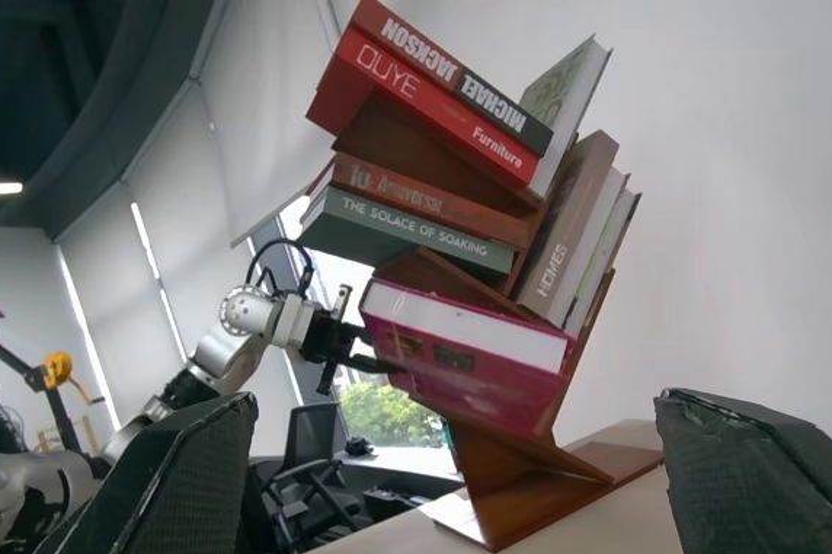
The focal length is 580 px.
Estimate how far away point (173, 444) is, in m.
0.072
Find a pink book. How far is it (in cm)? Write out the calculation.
Pixel: (479, 364)
Edge pixels: (373, 336), (563, 387)
Size in the image = √((563 - 373)² + (387 - 336)²) = 197 px
Actual size ≈ 18.0 cm
Distance = focal length · actual size / size in the image = 580 · 18.0 / 197 = 53.0 cm
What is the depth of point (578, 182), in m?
0.587
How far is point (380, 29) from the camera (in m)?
0.491
